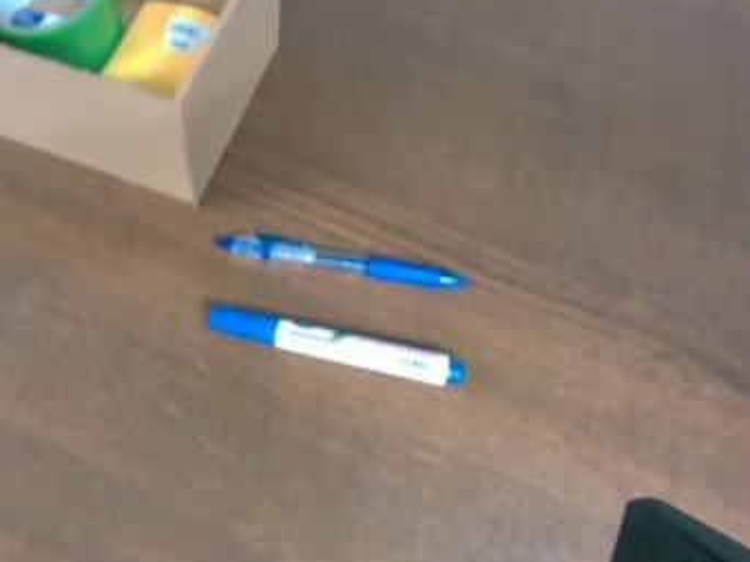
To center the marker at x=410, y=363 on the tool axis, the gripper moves 7.0 centimetres to the right and 13.3 centimetres down.
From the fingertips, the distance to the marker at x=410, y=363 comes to 29.3 centimetres.
